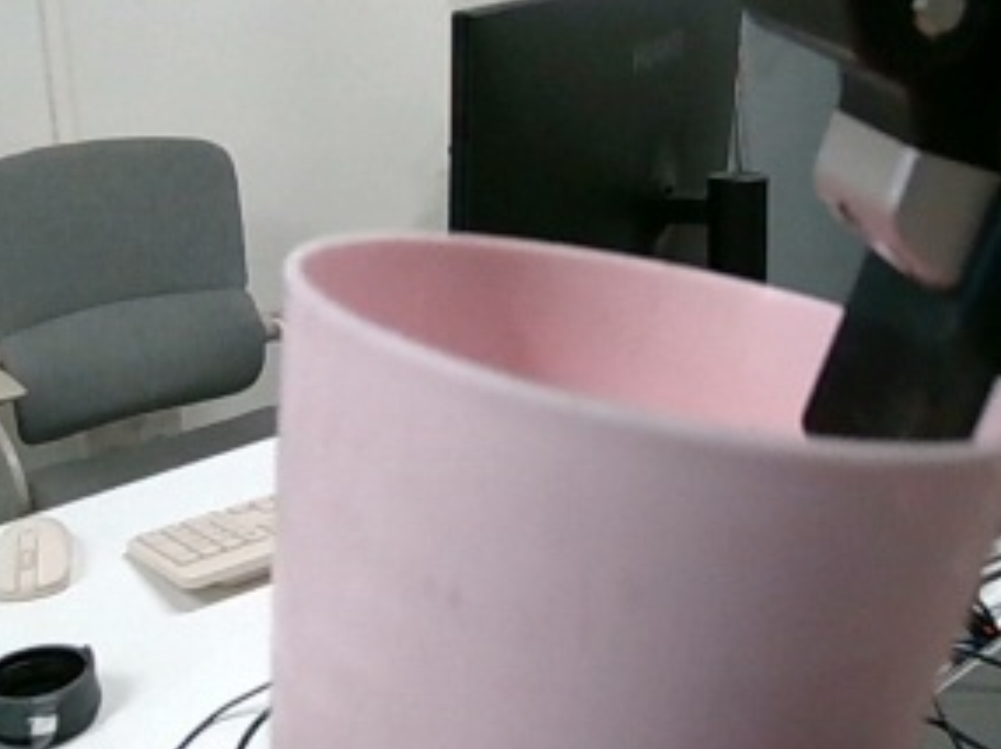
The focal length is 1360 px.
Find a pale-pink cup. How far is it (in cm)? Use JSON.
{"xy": [610, 628], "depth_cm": 13.1}
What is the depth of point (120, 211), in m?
2.12
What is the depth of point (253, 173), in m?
2.48
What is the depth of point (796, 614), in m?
0.13
